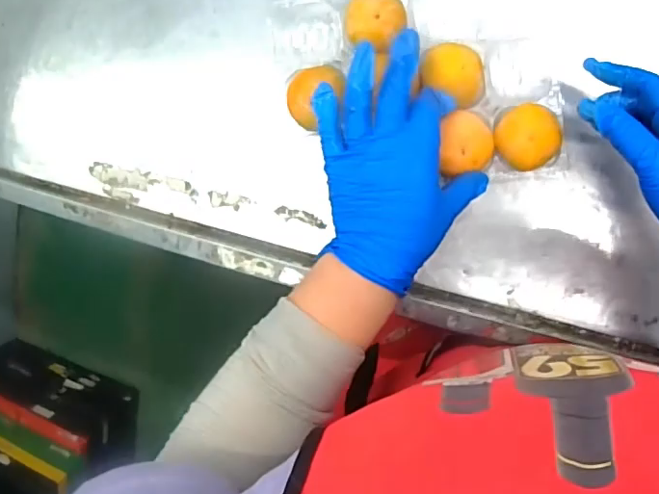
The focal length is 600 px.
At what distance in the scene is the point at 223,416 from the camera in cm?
37.2

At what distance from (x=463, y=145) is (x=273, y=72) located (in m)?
0.175

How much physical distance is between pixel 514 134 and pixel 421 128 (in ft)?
0.272

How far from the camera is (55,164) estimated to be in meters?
0.552

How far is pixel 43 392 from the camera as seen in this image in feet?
4.367

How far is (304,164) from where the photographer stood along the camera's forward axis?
49.6 centimetres

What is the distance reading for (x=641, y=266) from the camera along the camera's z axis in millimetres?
463

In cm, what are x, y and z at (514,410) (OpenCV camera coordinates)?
(8.0, 7.1, 24.2)

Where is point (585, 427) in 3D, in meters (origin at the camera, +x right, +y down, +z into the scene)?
(0.106, 0.075, 0.223)

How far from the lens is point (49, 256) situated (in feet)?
4.649

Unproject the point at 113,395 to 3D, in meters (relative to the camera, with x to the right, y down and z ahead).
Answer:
(-0.559, 0.374, 1.422)

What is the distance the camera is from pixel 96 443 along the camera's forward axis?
1.257 metres

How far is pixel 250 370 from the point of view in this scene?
14.89 inches

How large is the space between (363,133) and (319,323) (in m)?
0.130

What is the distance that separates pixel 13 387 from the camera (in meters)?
1.299

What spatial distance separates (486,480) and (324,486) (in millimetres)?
64
